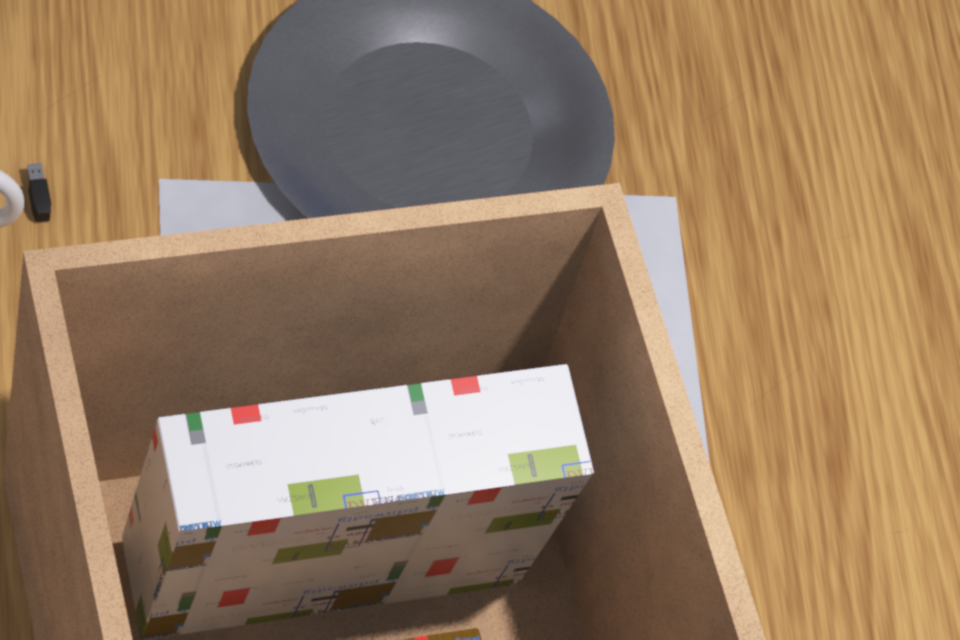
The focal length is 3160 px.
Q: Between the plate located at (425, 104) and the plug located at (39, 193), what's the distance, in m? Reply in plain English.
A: Around 0.24m, point to point.
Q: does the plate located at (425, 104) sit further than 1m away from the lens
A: Yes.
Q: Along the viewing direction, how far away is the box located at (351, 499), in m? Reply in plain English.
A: Estimated at 1.52m.
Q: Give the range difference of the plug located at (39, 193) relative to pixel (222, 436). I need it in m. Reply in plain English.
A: by 0.25m
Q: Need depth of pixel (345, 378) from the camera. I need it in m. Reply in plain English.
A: The camera is 1.66m from pixel (345, 378).
